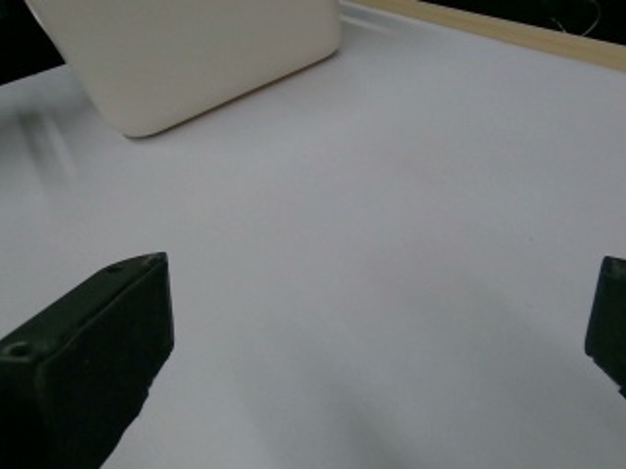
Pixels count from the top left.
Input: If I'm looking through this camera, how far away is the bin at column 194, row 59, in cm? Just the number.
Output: 35.4
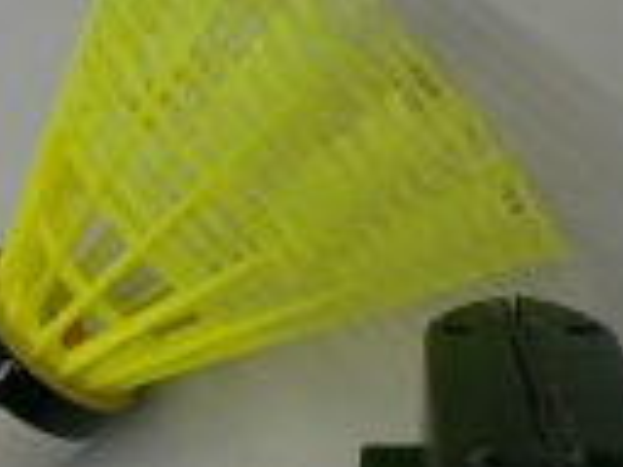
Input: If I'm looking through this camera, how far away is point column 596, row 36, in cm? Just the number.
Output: 14.8
